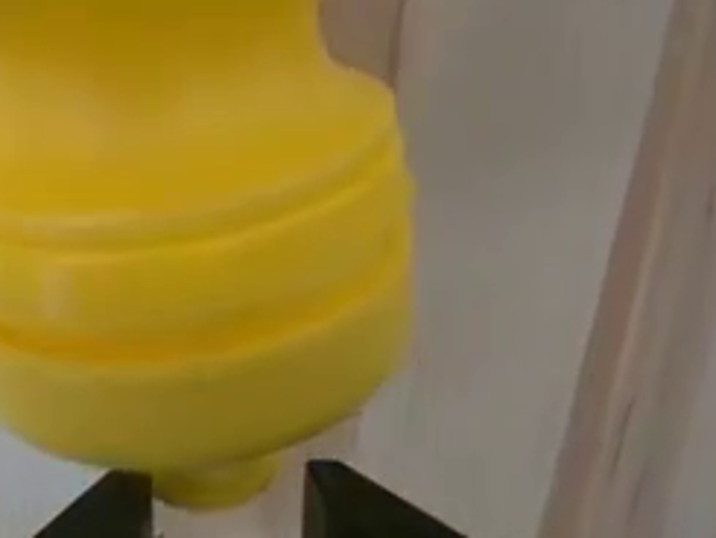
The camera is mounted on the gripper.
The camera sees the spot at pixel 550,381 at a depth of 181 mm.
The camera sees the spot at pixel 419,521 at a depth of 91 mm.
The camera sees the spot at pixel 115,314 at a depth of 81 mm.
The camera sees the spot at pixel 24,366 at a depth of 83 mm.
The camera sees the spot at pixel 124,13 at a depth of 76 mm.
